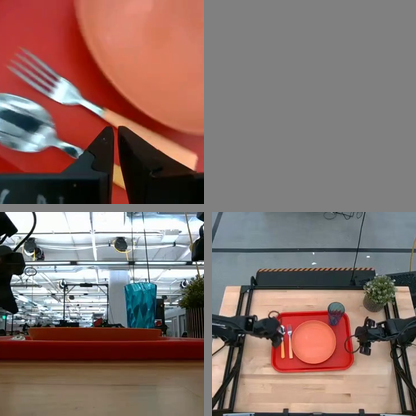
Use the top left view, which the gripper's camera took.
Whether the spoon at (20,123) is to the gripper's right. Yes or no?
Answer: no
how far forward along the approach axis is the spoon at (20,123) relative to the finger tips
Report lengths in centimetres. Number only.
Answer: 5.0
